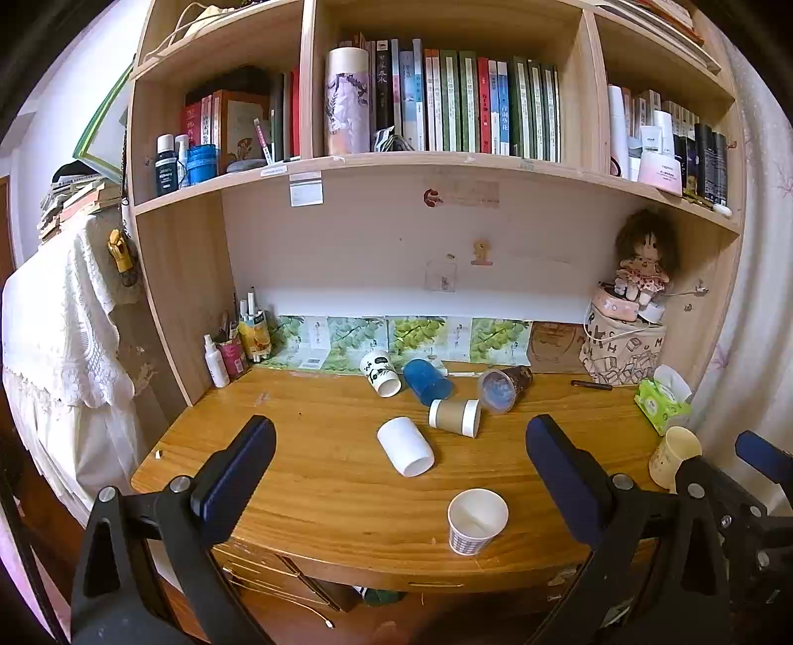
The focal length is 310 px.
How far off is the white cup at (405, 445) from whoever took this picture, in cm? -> 44.9 cm or so.
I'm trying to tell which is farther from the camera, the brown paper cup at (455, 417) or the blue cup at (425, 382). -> The blue cup is more distant.
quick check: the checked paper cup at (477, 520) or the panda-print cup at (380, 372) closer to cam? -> The checked paper cup, by the look of it.
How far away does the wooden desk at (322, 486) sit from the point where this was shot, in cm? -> It's roughly 42.9 cm from the lens.
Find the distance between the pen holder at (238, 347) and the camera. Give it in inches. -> I'd estimate 27.0 in.
